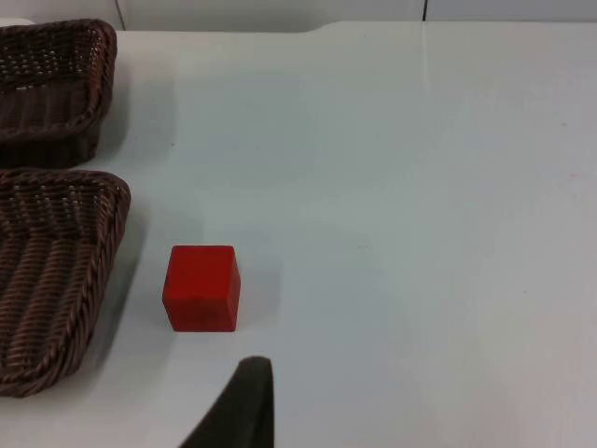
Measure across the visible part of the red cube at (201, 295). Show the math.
Physical span ≈ 6.7 cm
Endpoints: (201, 245), (201, 331)
Span in the image = 331 − 245 = 86 px
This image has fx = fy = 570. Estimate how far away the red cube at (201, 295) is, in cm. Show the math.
Distance = focal length × physical span ÷ span in the image = 570 × 6.7 ÷ 86 = 44.4 cm
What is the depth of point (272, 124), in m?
0.605
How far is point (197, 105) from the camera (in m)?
0.631
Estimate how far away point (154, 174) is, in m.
0.564
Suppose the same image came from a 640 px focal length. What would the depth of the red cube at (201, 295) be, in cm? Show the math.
Distance = focal length × physical span ÷ span in the image = 640 × 6.7 ÷ 86 = 49.9 cm
